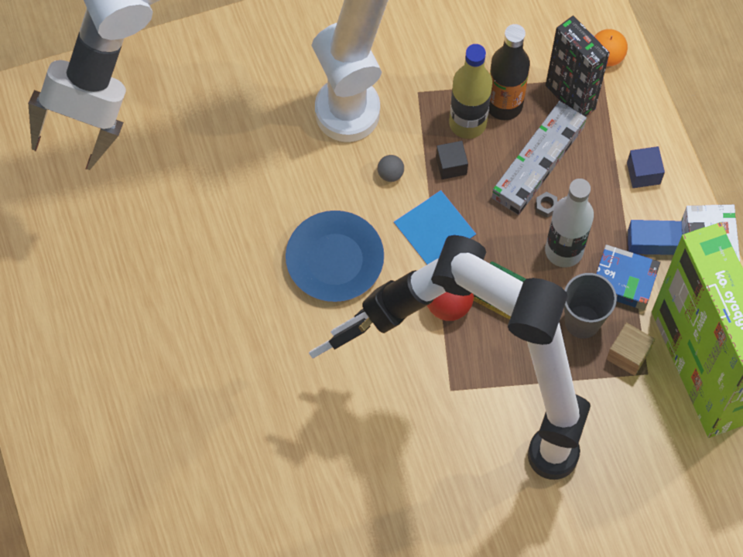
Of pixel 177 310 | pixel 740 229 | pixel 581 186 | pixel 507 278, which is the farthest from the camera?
pixel 740 229

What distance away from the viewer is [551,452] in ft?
8.946

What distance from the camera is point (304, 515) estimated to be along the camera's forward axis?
9.106ft

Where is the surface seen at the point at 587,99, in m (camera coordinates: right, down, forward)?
(0.336, -0.280, 2.950)

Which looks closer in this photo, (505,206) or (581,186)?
(581,186)

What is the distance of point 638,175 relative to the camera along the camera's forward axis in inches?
115.32

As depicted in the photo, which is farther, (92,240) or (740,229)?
(740,229)

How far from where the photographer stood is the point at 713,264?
2.596 meters

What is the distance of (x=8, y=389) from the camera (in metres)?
2.846

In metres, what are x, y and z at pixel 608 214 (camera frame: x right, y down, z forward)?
(0.371, -0.100, 2.954)

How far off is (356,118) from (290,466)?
1.856 feet

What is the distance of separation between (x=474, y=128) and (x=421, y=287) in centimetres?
49.1

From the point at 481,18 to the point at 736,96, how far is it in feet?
3.166

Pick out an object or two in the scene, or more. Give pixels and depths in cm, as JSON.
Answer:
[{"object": "bottle", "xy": [570, 226], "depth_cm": 278.4}, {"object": "plate", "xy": [334, 255], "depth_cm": 292.3}]

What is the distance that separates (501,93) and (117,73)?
622mm

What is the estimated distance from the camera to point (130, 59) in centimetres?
305.3

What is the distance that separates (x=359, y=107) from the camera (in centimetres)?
294.7

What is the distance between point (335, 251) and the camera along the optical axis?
292.6cm
